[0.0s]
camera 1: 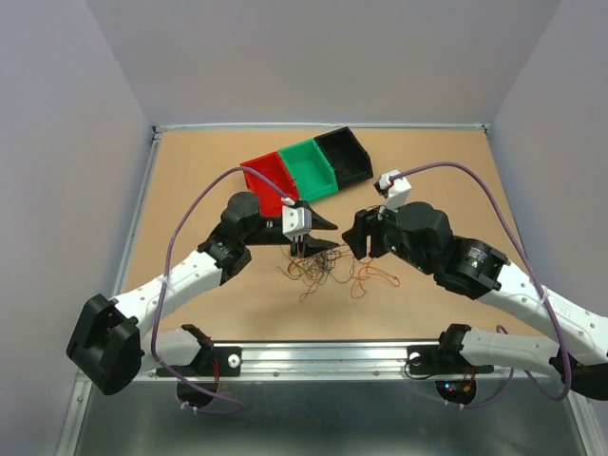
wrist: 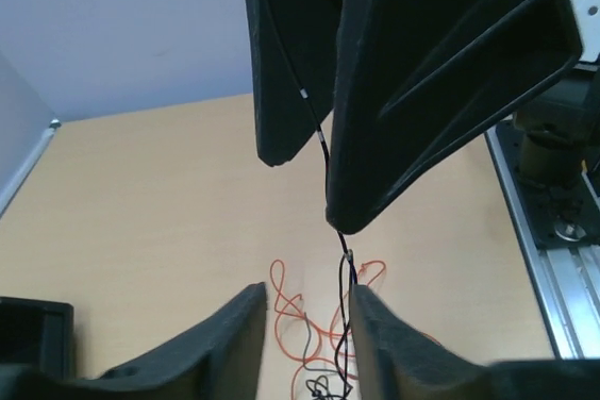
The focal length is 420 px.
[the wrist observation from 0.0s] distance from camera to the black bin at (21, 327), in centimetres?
43.8 cm
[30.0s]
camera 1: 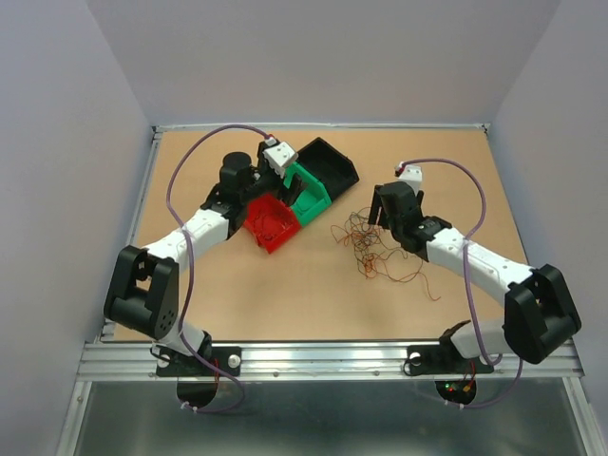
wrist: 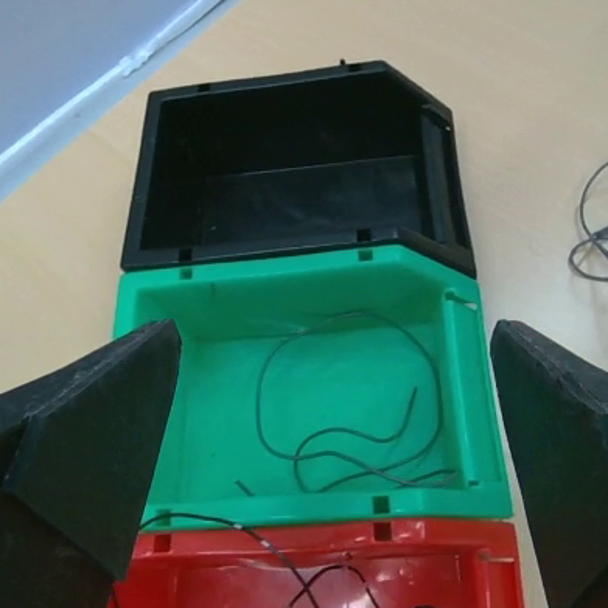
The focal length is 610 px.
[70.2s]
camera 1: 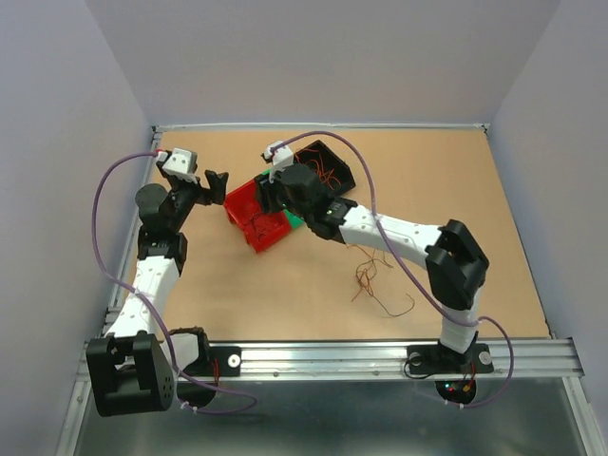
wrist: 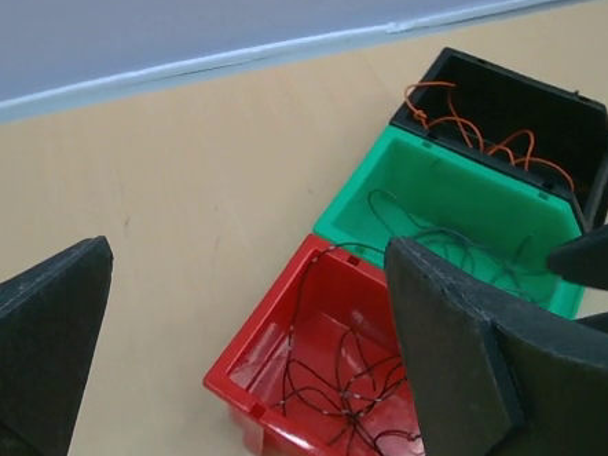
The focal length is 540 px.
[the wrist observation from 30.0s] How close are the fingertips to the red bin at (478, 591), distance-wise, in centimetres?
16.6 cm
